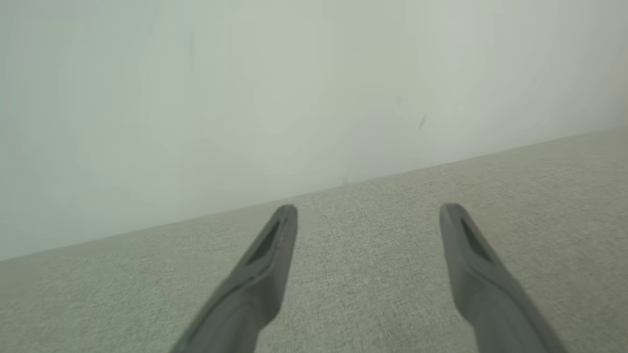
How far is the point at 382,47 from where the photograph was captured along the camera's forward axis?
467 millimetres

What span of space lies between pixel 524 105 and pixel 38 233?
698 millimetres

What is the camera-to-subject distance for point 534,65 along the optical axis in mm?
510

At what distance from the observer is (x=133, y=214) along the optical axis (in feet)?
1.599

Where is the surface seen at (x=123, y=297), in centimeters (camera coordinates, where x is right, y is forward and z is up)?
(-11.2, 22.1, -7.2)

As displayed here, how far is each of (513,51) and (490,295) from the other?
0.536 meters

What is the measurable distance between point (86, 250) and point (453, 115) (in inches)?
18.40

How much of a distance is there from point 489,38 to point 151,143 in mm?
467

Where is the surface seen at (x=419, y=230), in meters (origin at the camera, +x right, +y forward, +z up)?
(0.070, 0.229, -0.036)

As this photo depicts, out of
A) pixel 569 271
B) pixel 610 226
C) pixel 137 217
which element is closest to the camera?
pixel 569 271

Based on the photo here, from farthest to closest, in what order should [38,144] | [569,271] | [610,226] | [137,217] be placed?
[137,217], [38,144], [610,226], [569,271]

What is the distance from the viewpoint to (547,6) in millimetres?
481

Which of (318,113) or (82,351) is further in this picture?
(318,113)

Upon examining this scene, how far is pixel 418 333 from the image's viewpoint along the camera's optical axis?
0.152 meters

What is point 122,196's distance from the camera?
47.8cm

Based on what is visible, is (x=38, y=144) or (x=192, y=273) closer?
(x=192, y=273)

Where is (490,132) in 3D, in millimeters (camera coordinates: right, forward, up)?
(279, 535, 71)

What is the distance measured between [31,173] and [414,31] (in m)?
0.495

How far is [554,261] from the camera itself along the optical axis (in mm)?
176

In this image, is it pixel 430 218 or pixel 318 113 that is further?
pixel 318 113

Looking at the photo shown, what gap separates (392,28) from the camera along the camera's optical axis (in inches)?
18.15

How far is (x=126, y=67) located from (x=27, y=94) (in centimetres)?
10.6

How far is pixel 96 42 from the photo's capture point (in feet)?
1.371
